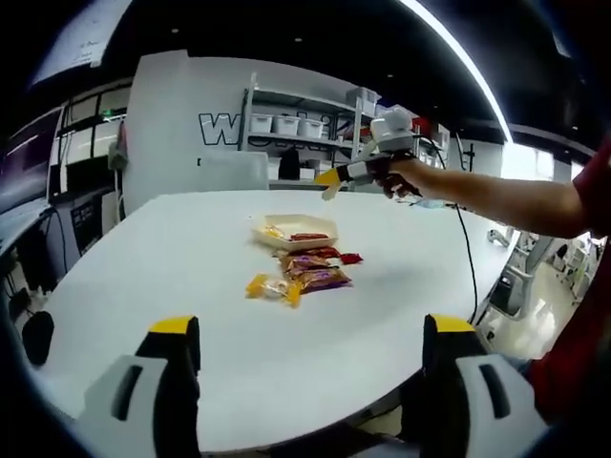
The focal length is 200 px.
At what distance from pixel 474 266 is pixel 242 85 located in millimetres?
3079

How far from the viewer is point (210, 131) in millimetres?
2218

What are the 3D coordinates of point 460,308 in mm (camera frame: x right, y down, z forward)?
(253, 132, 246)

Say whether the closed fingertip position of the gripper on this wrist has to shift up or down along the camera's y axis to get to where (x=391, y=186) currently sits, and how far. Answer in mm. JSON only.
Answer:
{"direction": "up", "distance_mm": 128}

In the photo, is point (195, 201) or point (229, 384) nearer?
point (229, 384)

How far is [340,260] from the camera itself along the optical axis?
1.319 feet

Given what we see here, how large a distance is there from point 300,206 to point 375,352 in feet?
2.33

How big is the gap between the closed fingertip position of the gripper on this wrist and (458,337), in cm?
9.5

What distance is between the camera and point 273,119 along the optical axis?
215.8 centimetres

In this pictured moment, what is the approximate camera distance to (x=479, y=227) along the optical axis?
0.88 m

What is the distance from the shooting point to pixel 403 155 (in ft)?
0.95

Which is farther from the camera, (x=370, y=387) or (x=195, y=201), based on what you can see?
(x=195, y=201)

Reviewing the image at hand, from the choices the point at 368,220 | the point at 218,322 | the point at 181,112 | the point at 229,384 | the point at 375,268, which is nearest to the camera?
the point at 229,384

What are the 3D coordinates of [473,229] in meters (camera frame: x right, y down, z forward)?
(0.873, 0.000, 0.809)

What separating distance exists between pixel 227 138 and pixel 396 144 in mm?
2659

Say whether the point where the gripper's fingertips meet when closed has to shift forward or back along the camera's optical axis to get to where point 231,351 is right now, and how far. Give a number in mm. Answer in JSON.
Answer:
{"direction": "forward", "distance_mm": 46}

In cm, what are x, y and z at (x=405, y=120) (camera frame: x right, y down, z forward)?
(15.5, -17.6, 26.4)

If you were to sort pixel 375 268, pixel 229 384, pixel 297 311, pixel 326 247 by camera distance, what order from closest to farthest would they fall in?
pixel 229 384 → pixel 297 311 → pixel 375 268 → pixel 326 247

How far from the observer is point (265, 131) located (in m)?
2.11

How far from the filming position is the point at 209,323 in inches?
7.90

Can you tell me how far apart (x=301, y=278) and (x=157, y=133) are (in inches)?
107.45

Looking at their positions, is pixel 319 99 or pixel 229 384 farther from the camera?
pixel 319 99

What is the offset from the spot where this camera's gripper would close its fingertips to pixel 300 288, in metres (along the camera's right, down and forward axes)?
(-0.011, 0.037, 0.163)

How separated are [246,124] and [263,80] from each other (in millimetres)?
1066

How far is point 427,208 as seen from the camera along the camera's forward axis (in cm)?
124.1

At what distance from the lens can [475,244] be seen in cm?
56.9

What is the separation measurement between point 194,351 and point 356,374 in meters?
0.16
